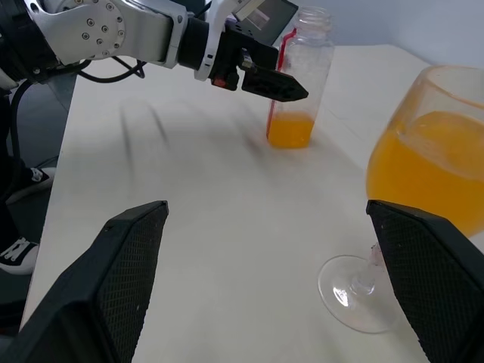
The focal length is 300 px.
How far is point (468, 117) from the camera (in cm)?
13.2
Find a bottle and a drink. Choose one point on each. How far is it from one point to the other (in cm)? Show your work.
Bottle: at (306, 51), depth ≈ 30.5 cm
Drink: at (290, 128), depth ≈ 36.5 cm
Offset in the image plane ≈ 6.9 cm
Depth offset = 36.5 - 30.5 = 6.0 cm
Distance = sqrt(offset in the image plane^2 + depth offset^2) = sqrt(6.9^2 + 6.0^2) = 9.1 cm
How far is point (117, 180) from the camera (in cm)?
31.2
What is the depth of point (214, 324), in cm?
20.9
